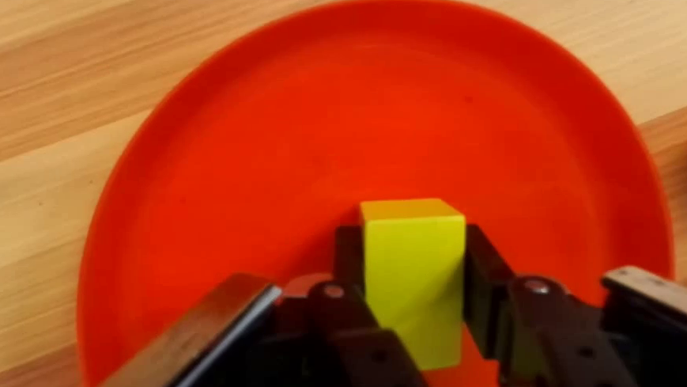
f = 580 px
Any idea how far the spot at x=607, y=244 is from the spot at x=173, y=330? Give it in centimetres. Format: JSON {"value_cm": 14.7}
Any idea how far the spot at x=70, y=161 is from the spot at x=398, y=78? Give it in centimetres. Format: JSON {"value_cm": 10.1}
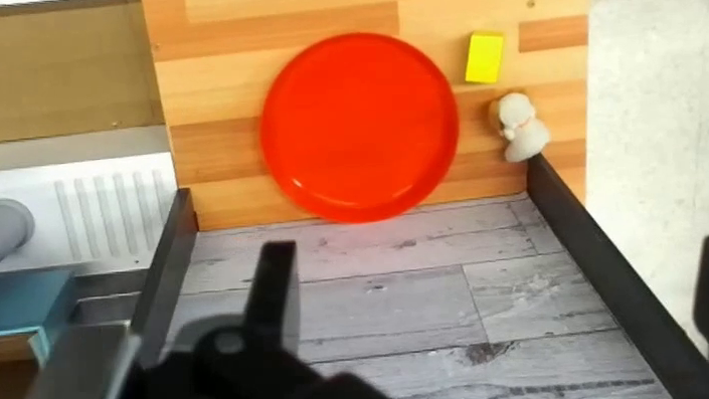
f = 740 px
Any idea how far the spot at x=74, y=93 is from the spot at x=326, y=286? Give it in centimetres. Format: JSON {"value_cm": 36.0}
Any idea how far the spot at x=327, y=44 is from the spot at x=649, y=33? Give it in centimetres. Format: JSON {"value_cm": 75.5}
